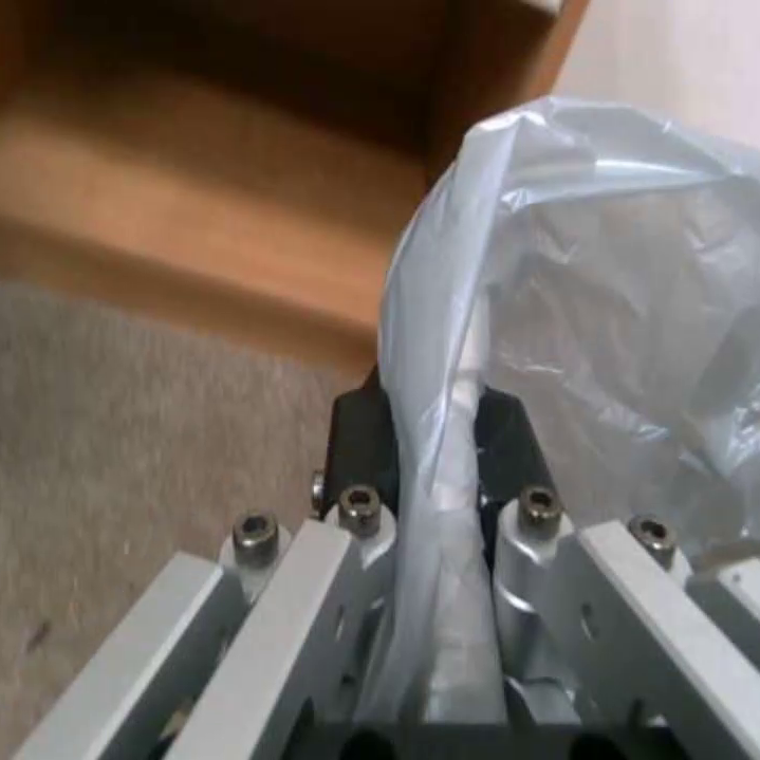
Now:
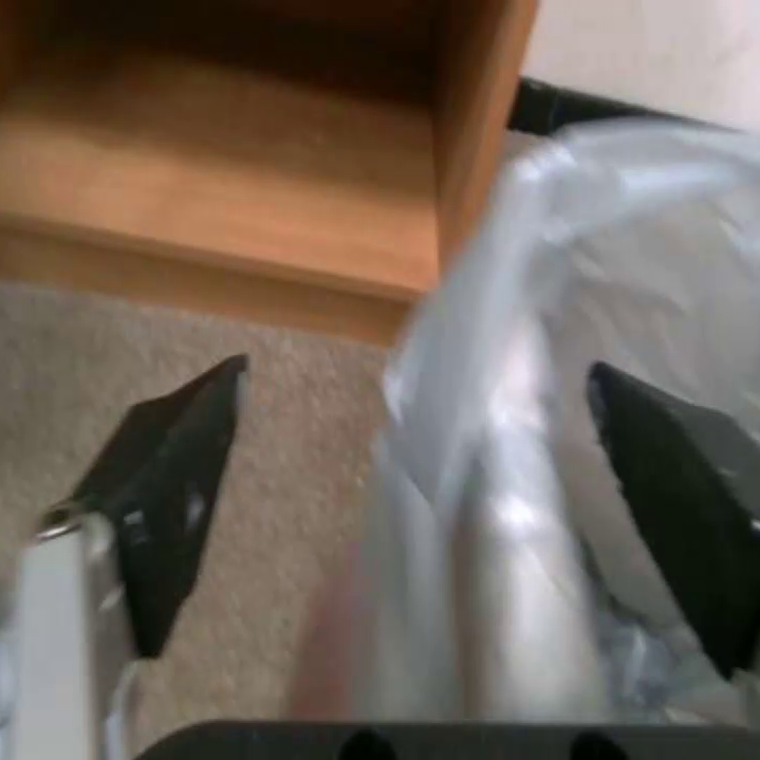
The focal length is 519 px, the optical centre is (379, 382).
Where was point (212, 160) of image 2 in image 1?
[217, 186]
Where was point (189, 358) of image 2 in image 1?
[184, 377]
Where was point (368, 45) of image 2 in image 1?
[366, 88]
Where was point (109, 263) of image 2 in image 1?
[109, 276]
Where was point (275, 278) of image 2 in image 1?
[273, 310]
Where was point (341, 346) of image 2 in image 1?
[331, 378]
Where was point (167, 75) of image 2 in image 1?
[173, 93]
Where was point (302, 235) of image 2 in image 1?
[302, 272]
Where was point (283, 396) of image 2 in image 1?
[274, 423]
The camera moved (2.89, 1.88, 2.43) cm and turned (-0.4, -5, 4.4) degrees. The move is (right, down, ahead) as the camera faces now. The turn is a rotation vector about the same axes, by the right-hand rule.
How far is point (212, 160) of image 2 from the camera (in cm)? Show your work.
In image 1: (217, 186)
Lens distortion: small, but non-square pixels can throw off triangulation
Depth: about 42.8 cm
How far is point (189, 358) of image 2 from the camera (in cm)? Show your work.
In image 1: (184, 377)
Lens distortion: small
Corrected for the turn = (184, 377) rotated by (0.4, 5, -4.4) degrees = (234, 386)
Shift in x = 234 - 189 = 45 px
Pixels from centre = 234 - 379 = -145 px
Depth = (focal length * move right - pixels from centre * move ahead) / shift = (519 * 2.89 - (-145) * 2.43) / 45 = (1499.91 - (-352.35)) / 45 = 1852.26 / 45 = 41.2 cm
